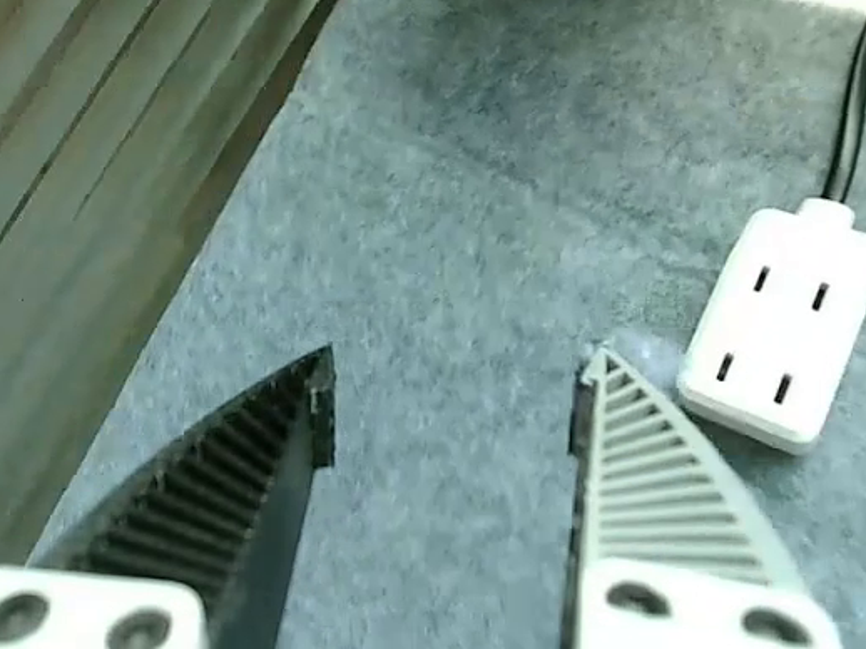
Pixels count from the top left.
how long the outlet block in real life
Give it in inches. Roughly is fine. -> I'd put the outlet block at 2 inches.
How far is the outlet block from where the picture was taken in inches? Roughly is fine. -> Estimated at 7 inches.
